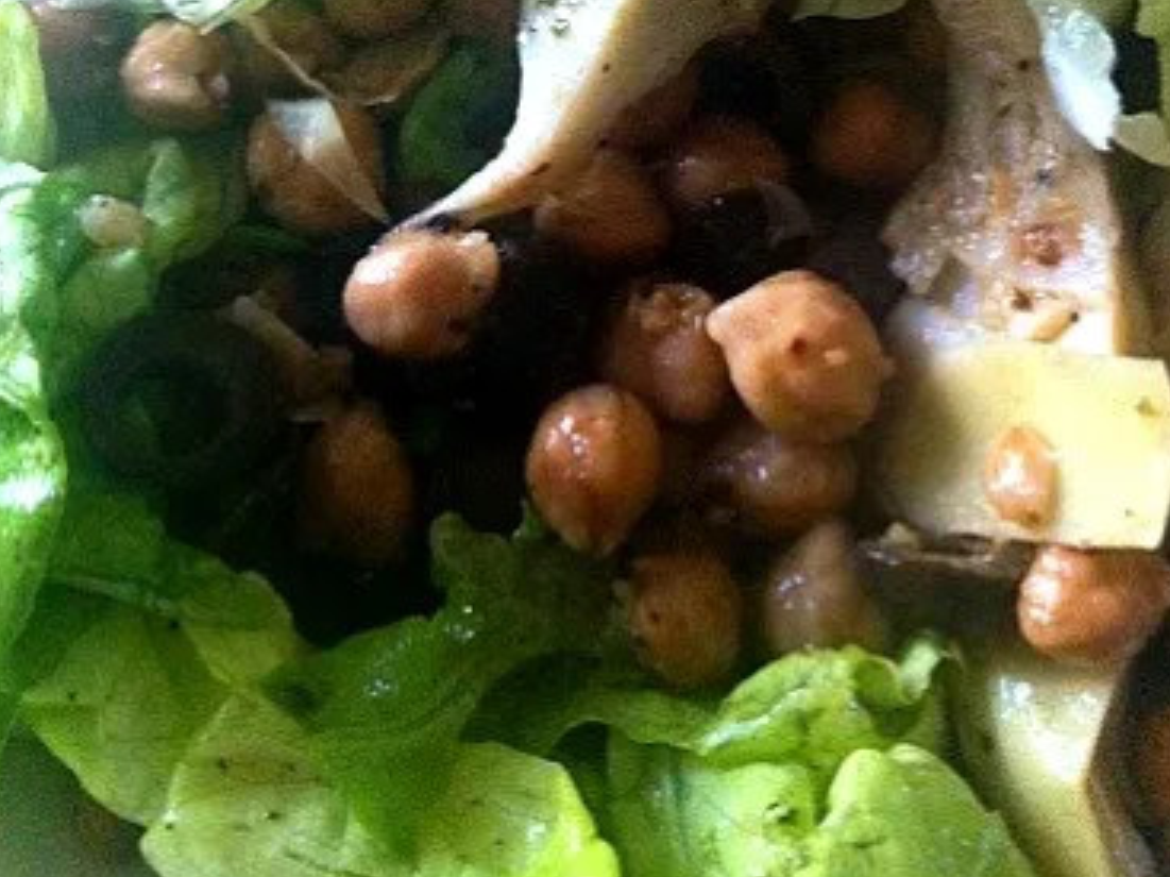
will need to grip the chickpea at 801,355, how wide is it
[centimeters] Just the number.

1.1

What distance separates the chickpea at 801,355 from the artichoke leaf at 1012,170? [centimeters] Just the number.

2.5

